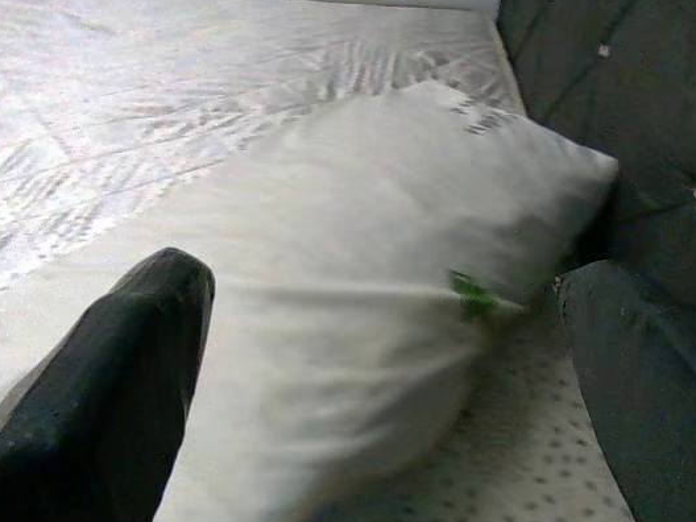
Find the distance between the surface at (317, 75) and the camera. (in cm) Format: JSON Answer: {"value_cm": 95.2}
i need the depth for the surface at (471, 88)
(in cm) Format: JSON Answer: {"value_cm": 92.6}
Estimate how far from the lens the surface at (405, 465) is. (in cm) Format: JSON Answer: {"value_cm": 34.8}
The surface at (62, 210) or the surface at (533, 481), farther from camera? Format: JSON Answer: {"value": "surface at (62, 210)"}
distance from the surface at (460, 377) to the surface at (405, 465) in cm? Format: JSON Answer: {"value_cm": 7.4}
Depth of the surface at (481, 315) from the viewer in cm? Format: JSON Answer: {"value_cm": 39.6}
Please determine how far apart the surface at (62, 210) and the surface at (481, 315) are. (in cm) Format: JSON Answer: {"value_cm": 51.8}
